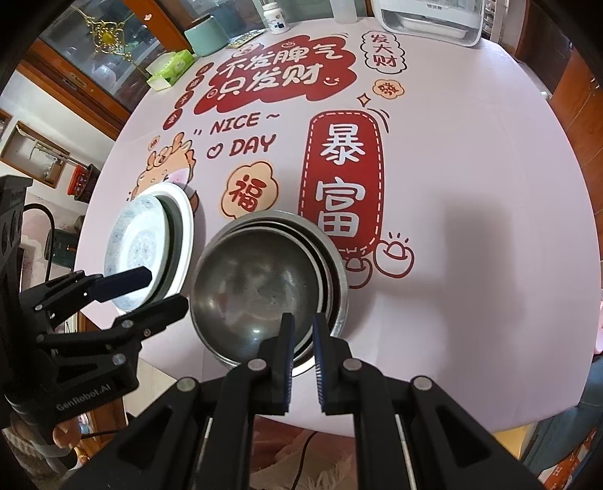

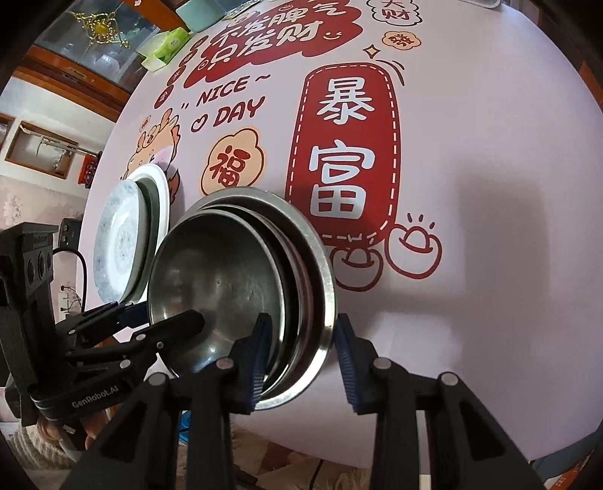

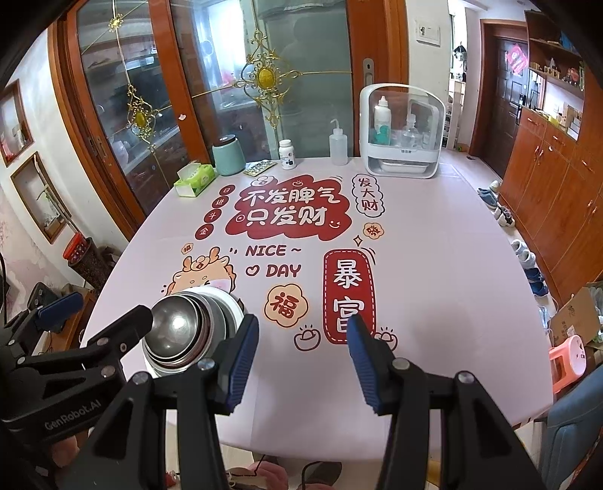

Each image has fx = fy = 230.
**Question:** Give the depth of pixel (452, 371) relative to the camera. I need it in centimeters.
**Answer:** 29.2 cm

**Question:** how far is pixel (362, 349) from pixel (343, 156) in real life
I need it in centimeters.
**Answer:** 75.5 cm

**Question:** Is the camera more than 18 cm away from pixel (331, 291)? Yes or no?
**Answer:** yes

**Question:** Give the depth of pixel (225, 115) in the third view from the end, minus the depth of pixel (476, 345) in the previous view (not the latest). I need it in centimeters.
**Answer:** 20.6 cm

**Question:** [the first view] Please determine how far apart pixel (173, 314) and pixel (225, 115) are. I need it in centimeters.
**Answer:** 35.7 cm

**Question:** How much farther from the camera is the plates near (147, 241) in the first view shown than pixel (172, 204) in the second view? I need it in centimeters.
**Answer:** 4.9 cm

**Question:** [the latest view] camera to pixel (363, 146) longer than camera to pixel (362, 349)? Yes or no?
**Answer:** yes

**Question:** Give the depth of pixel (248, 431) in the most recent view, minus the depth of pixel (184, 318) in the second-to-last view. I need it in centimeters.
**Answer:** 13.8 cm

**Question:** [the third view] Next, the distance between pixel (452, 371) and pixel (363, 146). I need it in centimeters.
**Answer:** 65.4 cm

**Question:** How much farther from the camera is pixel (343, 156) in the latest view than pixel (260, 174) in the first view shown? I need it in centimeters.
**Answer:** 44.9 cm

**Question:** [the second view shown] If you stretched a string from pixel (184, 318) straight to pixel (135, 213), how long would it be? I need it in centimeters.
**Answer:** 21.6 cm

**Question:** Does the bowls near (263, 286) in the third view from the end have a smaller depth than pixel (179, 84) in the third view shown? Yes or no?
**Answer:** yes

